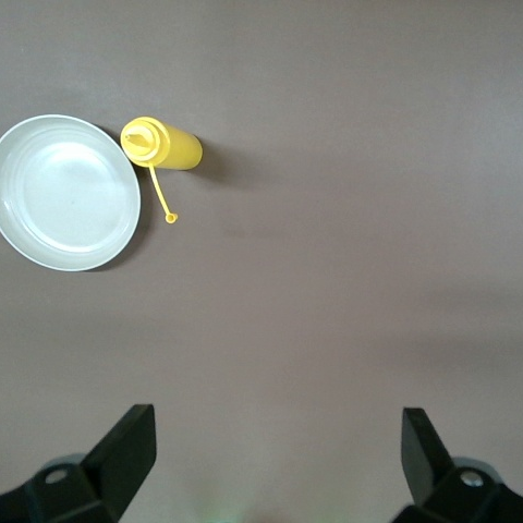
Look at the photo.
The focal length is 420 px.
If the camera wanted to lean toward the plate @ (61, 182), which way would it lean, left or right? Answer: left
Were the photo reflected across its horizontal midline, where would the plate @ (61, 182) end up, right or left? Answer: left
